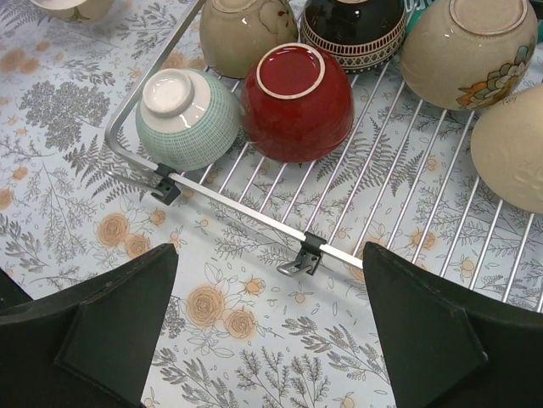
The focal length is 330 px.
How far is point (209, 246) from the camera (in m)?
0.359
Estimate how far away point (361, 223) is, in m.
0.339
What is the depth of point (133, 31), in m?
0.490
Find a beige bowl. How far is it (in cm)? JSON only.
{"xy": [468, 51], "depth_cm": 27.1}
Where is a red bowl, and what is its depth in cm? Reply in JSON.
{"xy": [297, 93], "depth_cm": 27.5}
